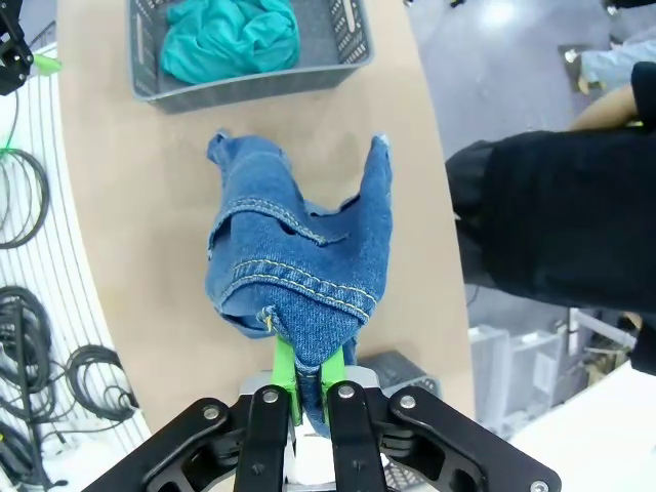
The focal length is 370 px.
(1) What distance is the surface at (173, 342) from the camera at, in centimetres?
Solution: ~54.5 cm
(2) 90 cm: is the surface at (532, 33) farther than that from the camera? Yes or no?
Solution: Yes
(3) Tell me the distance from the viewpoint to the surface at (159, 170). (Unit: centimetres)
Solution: ~50.6 cm
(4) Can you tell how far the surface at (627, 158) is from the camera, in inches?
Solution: ~15.3 in
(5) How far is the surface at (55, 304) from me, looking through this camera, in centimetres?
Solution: ~62.6 cm
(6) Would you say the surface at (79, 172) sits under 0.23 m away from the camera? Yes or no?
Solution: No
